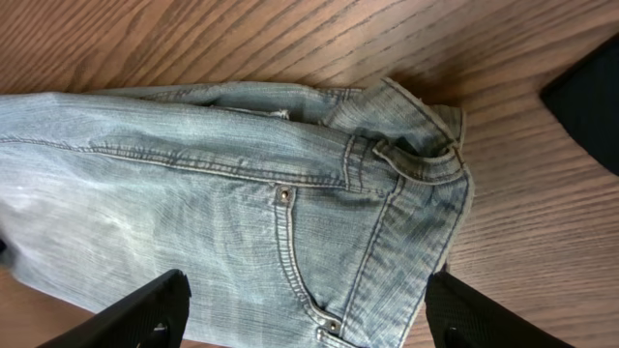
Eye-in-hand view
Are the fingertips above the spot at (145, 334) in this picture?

Yes.

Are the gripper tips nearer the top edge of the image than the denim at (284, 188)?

No.

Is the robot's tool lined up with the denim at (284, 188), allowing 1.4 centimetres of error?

no

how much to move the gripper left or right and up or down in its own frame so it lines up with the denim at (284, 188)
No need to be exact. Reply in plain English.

The in-plane displacement from the gripper axis to the denim at (284, 188) amounts to 2 centimetres left and 3 centimetres down.

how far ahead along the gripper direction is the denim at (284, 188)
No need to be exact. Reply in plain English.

The gripper's remaining advance to be level with the denim at (284, 188) is 12 centimetres.

